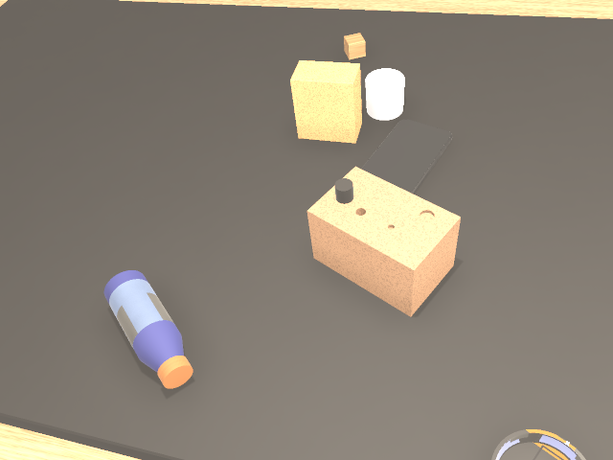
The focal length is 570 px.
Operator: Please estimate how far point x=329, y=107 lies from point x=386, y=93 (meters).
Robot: 0.08 m
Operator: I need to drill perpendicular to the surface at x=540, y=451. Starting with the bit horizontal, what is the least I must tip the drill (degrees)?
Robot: 90°
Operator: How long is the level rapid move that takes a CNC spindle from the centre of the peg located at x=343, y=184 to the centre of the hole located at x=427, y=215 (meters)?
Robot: 0.09 m
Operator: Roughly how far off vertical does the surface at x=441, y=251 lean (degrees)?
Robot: 0°
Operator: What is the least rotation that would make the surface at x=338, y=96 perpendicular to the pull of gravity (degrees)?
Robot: 90°
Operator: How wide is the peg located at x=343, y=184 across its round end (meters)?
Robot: 0.02 m
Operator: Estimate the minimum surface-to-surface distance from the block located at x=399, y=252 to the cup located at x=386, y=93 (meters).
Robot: 0.18 m
